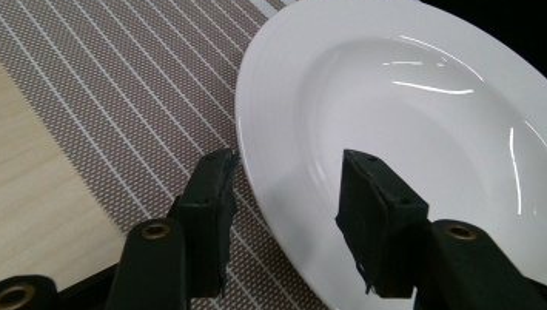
Work out which of point (444, 5) and point (70, 207) is closer to the camera.
point (70, 207)
What's the distance to point (60, 241) from the camera position (meters)?
0.127
Depth of point (276, 207) from the viewer (meters)?
0.126
From the camera's point of view, is point (245, 201) more than 0.36 metres away?
no
